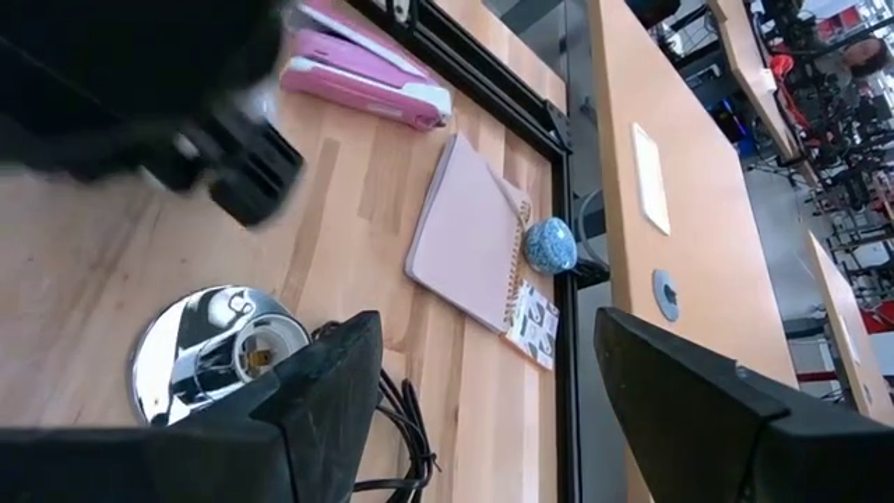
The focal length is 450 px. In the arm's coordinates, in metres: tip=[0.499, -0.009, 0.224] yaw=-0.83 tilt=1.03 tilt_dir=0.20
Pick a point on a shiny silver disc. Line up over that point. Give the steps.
Shiny silver disc: pixel (210, 362)
Spot straight below the gripper: (209, 415)
Gap right in the image ≈ -0.008 m
Gap up in the image ≈ 0.029 m
Image right, in the arm's axes = (cos(yaw), sin(yaw)) = (cos(-0.83), sin(-0.83)) = (0.675, -0.738)
Image up, in the arm's axes = (-sin(yaw), cos(yaw)) = (0.738, 0.675)
Move = gap right × image right + gap up × image up = -0.008 × (0.675, -0.738) + 0.029 × (0.738, 0.675) = (0.016, 0.025) m
Target = tip + move = (0.499, -0.009) + (0.016, 0.025) = (0.515, 0.016) m
Distance to move = √(0.016² + 0.025²) = 0.030 m
Lined up before moving (within 0.02 m)? 0.030 ≥ 0.02, so no
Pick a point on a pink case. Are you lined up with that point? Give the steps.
Pink case: pixel (363, 81)
Spot straight below the gripper: (209, 415)
Gap right in the image ≈ 0.050 m
Gap up in the image ≈ 0.268 m
Image right, in the arm's axes = (cos(yaw), sin(yaw)) = (cos(-0.83), sin(-0.83)) = (0.675, -0.738)
Image up, in the arm's axes = (-sin(yaw), cos(yaw)) = (0.738, 0.675)
Move = gap right × image right + gap up × image up = 0.050 × (0.675, -0.738) + 0.268 × (0.738, 0.675) = (0.232, 0.144) m
Target = tip + move = (0.499, -0.009) + (0.232, 0.144) = (0.731, 0.135) m
Distance to move = √(0.232² + 0.144²) = 0.273 m
Lined up (within 0.02 m)? 0.273 ≥ 0.02, so no
